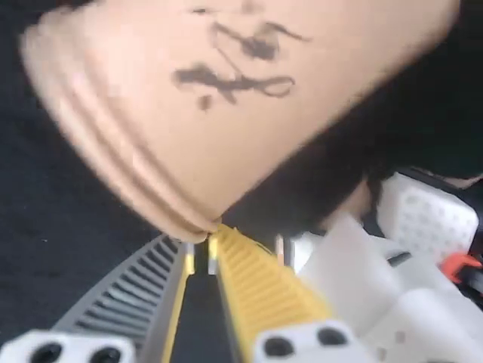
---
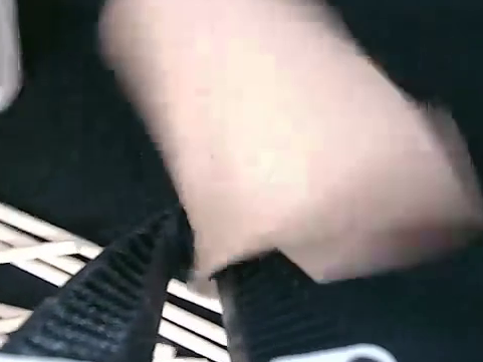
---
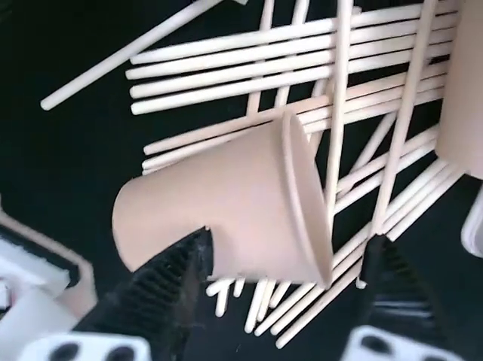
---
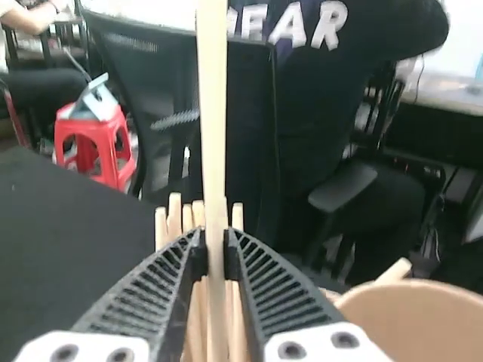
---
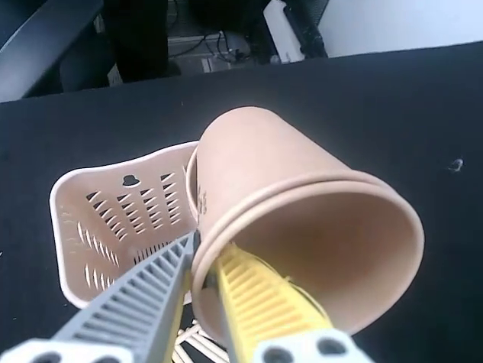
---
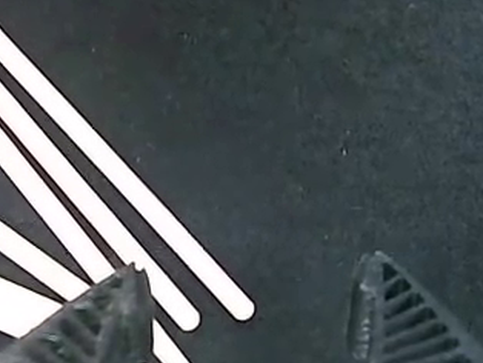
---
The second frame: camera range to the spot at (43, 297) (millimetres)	190
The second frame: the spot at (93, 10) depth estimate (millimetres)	179
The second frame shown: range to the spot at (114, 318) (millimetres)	93
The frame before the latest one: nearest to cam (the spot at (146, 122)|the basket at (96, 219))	basket at (96, 219)
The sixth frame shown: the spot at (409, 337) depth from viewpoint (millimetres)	111
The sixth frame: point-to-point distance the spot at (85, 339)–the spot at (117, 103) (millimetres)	92
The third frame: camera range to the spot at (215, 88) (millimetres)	166
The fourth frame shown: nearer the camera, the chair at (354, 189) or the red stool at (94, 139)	chair
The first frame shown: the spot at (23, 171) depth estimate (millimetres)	160
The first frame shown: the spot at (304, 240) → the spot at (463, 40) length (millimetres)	125
